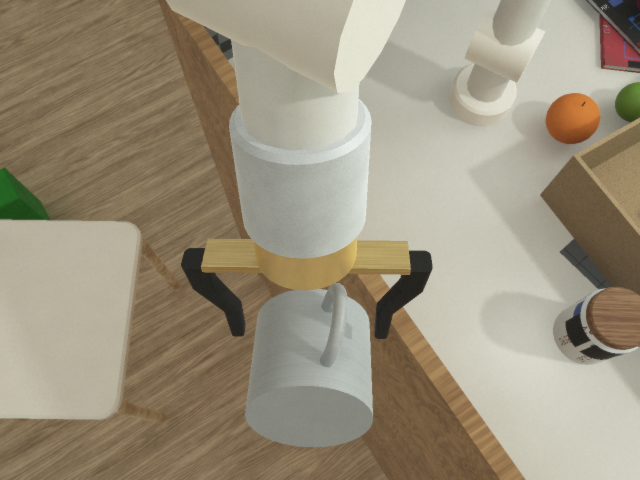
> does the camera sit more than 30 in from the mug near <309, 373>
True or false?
false
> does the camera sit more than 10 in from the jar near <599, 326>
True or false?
true
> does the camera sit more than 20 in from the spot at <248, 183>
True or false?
false
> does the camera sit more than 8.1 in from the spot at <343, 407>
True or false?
true
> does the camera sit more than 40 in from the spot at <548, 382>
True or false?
false
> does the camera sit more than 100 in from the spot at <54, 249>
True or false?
false
